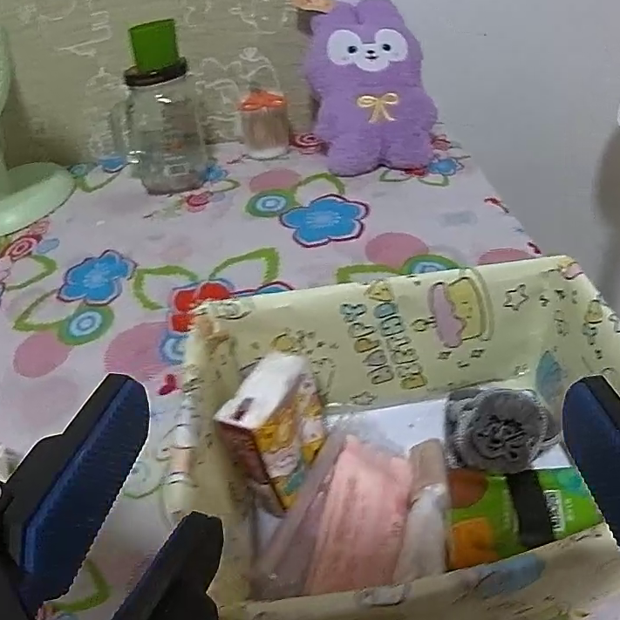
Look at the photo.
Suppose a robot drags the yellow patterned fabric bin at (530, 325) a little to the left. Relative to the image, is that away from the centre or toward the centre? toward the centre
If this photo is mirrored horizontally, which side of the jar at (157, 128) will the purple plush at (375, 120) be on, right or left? left
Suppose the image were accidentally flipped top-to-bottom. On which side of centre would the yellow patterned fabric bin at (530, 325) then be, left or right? right
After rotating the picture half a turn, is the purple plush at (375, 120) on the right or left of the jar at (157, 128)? left
